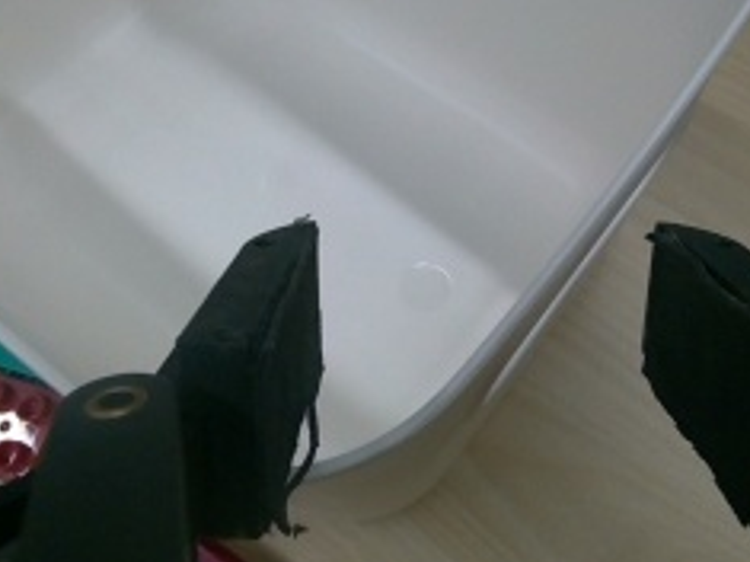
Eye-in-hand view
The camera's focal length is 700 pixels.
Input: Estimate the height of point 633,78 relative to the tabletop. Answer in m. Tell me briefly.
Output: It's 0.059 m up.
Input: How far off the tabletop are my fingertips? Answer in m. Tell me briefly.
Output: The drop is 0.144 m.
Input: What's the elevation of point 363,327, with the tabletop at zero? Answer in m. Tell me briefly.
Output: It's 0.000 m up.
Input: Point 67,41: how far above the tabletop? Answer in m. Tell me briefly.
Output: It's 0.018 m up.
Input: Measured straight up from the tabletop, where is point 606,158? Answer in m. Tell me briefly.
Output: Its height is 0.024 m.
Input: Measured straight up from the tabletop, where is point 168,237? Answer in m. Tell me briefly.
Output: It's 0.000 m up.
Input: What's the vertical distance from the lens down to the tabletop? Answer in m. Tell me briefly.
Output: It's 0.246 m up.
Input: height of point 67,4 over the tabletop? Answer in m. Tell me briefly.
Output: It's 0.031 m up.
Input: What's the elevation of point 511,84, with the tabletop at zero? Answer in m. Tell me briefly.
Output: It's 0.026 m up.
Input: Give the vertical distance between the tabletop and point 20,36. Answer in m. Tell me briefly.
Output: It's 0.033 m up.
